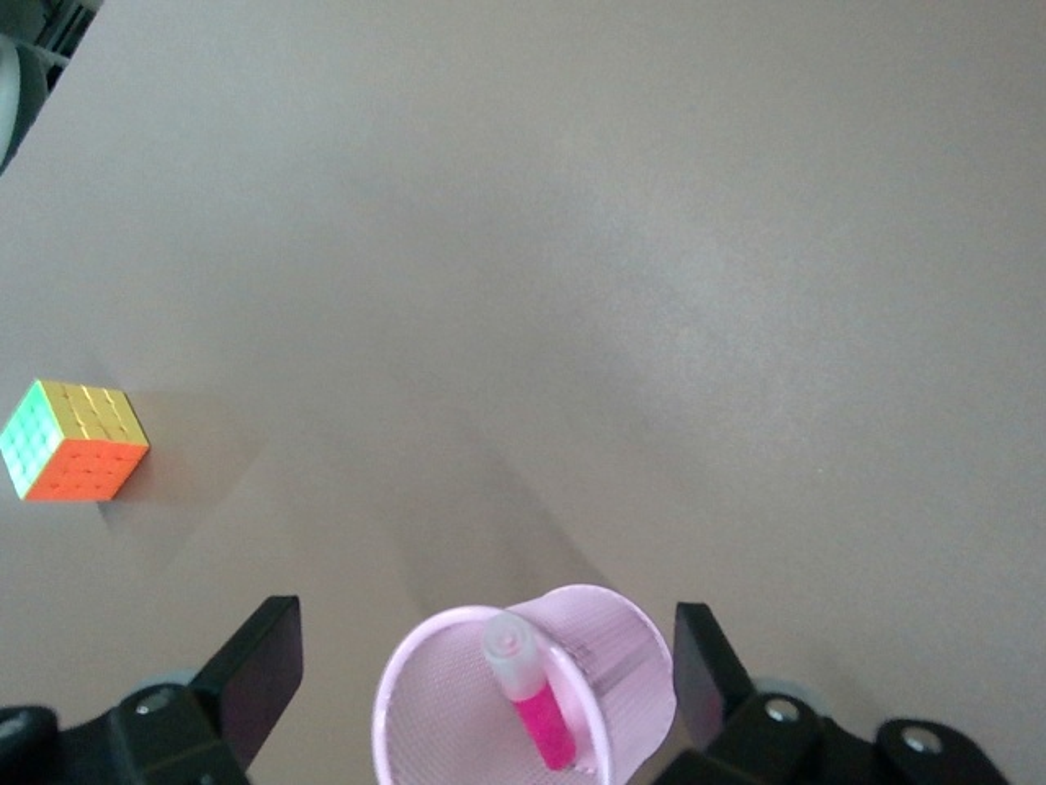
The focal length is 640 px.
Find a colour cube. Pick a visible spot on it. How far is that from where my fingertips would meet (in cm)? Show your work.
Where the fingertips would meet: at (487, 639), depth ≈ 16.4 cm
Colour cube: at (74, 437), depth ≈ 41.5 cm
Forward = object depth − fingertip depth = 41.5 − 16.4 = 25.1 cm
Right of the fingertips ≈ -28.9 cm
Down from the fingertips ≈ -3.7 cm
Total distance = √(forward² + right² + down²) = √(25.1² + (-28.9)² + (-3.7)²) = 38.5 cm
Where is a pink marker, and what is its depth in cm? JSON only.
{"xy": [535, 699], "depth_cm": 21.9}
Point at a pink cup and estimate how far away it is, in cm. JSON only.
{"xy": [630, 646], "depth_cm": 24.8}
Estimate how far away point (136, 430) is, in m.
0.46
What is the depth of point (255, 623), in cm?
13.5
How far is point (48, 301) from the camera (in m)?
0.55
